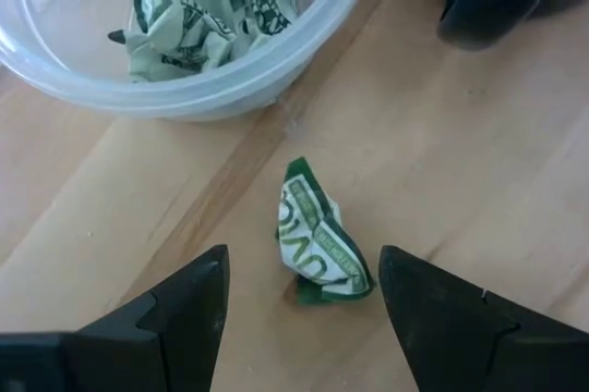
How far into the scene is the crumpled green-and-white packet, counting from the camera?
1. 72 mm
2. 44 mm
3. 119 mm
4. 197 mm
3. 119 mm
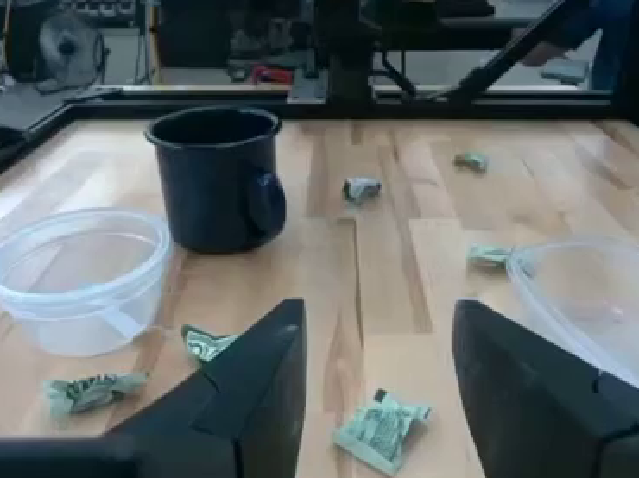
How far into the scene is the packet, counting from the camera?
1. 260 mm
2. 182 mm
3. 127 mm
1. 260 mm
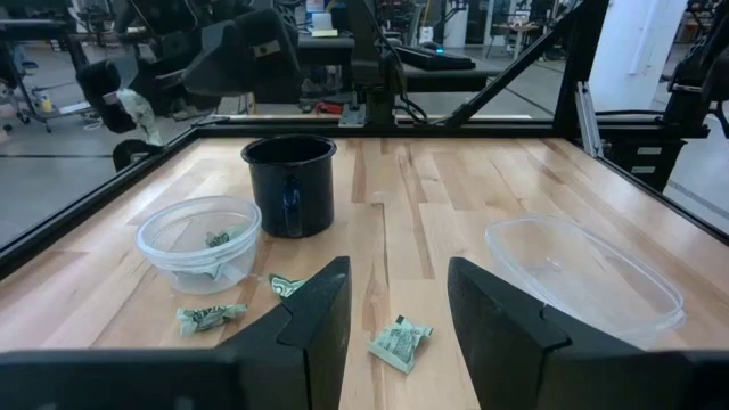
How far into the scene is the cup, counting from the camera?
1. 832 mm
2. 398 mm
2. 398 mm
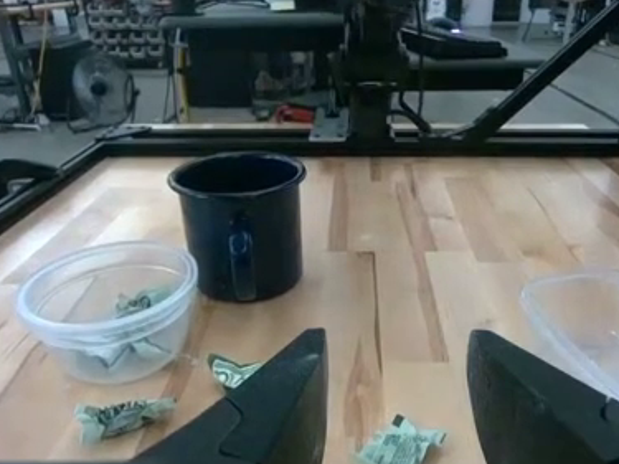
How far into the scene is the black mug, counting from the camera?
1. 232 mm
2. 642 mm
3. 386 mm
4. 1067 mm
3. 386 mm
